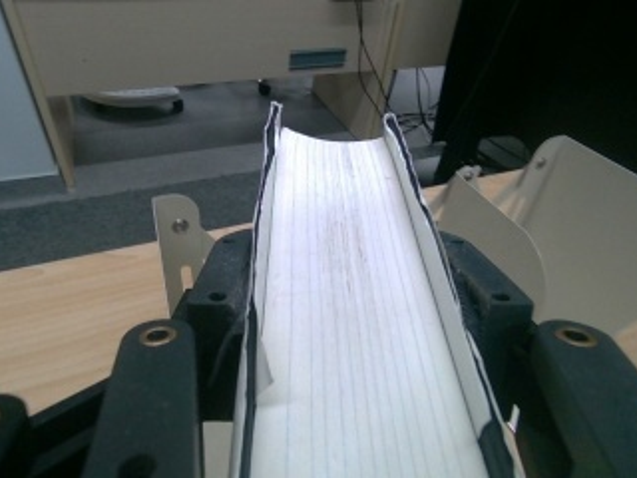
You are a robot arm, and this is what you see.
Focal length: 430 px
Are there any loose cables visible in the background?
Yes, some dark cables hang down near the desk in the background.
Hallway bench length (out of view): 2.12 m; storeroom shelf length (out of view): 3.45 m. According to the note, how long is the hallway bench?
The hallway bench is 2.12 m long.
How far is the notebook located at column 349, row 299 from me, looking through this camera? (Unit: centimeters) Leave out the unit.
8.9
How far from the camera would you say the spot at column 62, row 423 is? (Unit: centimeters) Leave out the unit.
6.0
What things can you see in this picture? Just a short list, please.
Thick book, dark gripper fingers, beige metal plates, wooden tabletop, cables, carpet
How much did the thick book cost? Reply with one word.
Unknown
